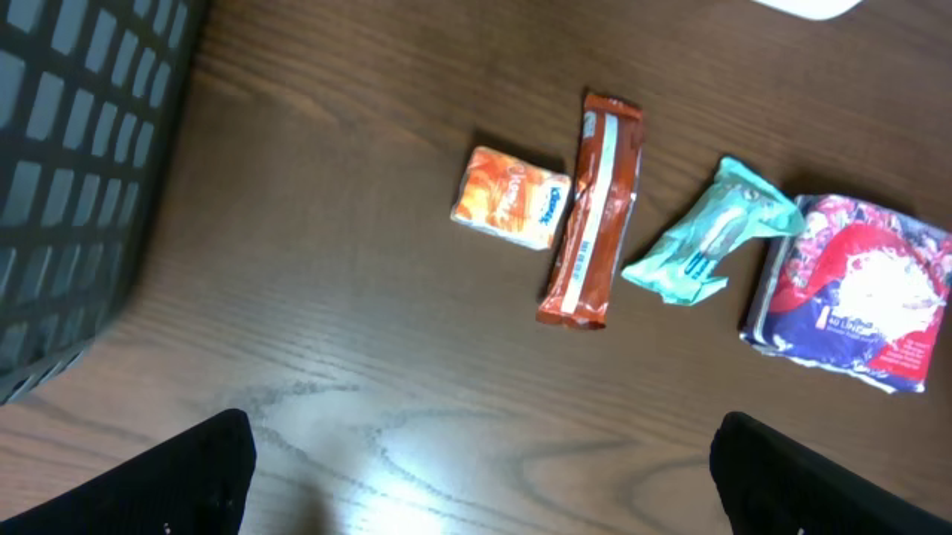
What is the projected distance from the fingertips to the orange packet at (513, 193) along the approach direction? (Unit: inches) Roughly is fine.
About 10 in, forward only.
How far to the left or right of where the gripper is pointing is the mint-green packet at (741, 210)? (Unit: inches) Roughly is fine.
For the mint-green packet at (741, 210): 7 in right.
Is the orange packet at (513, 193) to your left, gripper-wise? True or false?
False
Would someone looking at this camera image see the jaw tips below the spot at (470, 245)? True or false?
True.
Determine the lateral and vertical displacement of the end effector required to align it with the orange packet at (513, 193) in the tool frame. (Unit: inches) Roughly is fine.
You'd move 1 in right and 1 in down.
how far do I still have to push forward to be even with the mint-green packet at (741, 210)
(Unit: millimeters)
257 mm forward.
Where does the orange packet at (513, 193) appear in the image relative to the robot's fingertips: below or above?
The orange packet at (513, 193) appears above the robot's fingertips in the image.
